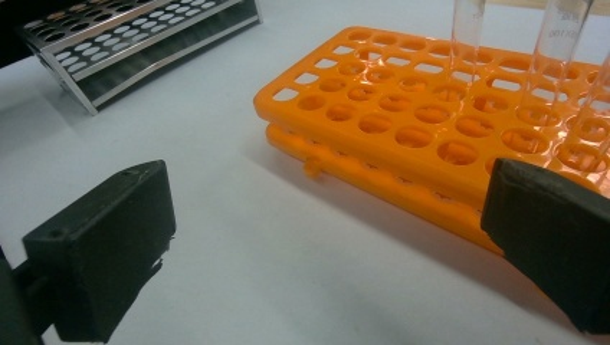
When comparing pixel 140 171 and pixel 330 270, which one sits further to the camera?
pixel 330 270

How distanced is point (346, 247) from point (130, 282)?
12.8 centimetres

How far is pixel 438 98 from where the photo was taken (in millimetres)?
182

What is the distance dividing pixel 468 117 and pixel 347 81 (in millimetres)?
78

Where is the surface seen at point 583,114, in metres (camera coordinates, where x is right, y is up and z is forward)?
(0.137, 0.029, 0.153)

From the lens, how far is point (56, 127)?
320 millimetres

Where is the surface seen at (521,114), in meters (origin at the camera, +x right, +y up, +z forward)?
(0.112, 0.030, 0.161)

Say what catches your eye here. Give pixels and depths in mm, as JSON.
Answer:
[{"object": "orange rack", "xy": [432, 122], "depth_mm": 169}]

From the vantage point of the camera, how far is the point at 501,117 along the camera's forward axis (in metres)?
0.16

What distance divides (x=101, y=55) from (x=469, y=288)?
1.221 ft

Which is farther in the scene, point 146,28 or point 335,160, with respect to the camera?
point 146,28

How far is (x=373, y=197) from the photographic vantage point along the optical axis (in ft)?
0.66

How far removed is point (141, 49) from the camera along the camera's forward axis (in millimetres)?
341

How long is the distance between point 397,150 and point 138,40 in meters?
0.31

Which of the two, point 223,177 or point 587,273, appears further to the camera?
point 223,177

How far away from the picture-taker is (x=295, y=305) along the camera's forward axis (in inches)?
6.33

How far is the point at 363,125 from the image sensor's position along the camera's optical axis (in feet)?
0.58

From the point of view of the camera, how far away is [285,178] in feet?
0.73
